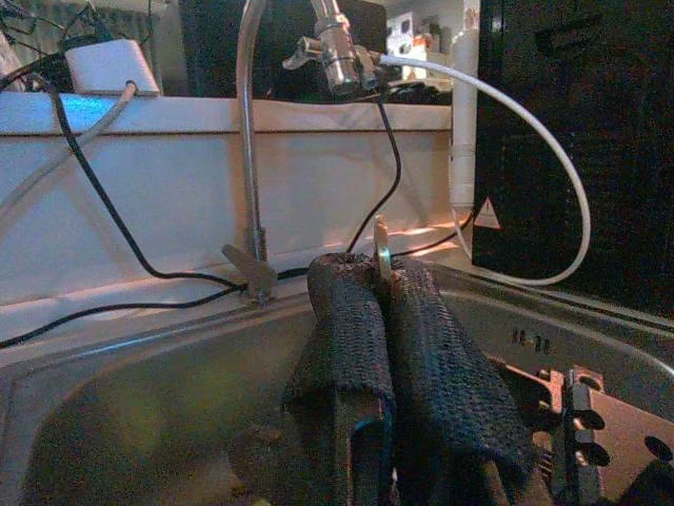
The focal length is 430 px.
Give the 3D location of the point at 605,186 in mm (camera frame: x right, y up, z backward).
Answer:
(283, 76, -456)

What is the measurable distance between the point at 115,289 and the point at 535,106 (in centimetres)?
52.8

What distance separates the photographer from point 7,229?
0.41 metres

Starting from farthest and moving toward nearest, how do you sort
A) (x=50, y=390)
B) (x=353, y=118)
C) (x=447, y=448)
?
(x=353, y=118) > (x=50, y=390) > (x=447, y=448)

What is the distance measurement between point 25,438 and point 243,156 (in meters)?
0.32

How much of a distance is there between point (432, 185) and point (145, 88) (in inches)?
18.59

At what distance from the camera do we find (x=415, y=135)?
2.263 ft

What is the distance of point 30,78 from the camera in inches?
15.98

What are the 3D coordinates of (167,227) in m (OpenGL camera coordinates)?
(-0.200, 0.034, -0.495)

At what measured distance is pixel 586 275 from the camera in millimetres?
494

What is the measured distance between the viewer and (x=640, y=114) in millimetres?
417

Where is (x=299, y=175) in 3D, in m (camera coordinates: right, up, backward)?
(-0.056, 0.111, -0.588)

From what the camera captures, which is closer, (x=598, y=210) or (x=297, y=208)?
(x=598, y=210)

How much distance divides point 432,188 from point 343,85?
43.6 cm

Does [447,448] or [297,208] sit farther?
[297,208]

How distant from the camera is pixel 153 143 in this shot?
1.523ft

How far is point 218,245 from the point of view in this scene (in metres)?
0.54

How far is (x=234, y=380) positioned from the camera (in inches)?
18.75

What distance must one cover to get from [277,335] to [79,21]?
38.9 centimetres

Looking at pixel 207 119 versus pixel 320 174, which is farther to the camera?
pixel 320 174

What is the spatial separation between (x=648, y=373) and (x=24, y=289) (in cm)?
60.3

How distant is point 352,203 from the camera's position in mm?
646

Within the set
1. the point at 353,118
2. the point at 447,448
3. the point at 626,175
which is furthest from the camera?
the point at 353,118
